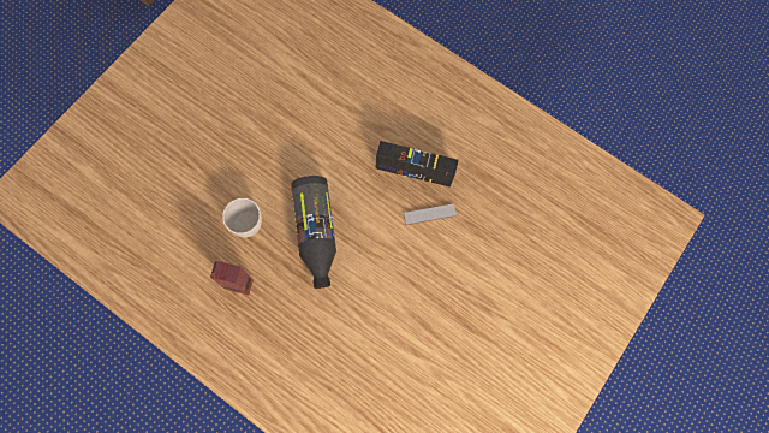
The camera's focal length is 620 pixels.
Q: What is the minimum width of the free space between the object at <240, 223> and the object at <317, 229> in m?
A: 0.06
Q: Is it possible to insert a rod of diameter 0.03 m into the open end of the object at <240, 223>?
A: Yes.
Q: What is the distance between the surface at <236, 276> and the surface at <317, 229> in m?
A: 0.17
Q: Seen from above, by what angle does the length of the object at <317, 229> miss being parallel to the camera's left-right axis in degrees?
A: 81
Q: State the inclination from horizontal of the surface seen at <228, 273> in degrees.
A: 1
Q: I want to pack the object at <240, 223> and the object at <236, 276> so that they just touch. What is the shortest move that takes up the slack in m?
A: 0.06
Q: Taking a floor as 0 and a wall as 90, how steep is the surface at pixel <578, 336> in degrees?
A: 0
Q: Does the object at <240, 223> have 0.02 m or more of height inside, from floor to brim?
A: Yes.
